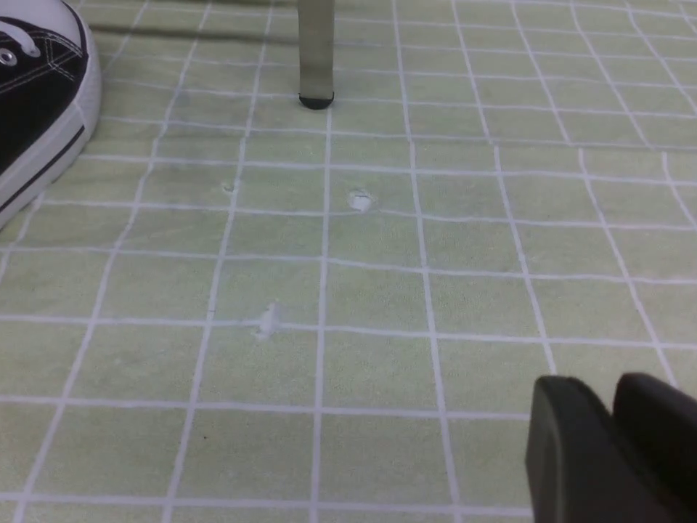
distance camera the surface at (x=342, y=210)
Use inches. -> 13.4
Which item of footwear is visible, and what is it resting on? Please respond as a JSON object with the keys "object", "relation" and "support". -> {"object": "black and white shoe", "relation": "on", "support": "floor"}
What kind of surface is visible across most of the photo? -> A green tiled floor with pale grout lines
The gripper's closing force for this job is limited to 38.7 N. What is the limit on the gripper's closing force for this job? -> The gripper's closing force is limited to 38.7 N.
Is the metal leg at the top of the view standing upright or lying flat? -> The metal leg is standing upright.
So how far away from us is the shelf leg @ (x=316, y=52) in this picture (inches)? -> 15.4
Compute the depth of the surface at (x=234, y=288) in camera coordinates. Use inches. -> 11.6
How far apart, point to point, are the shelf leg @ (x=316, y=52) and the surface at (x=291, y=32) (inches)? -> 4.1
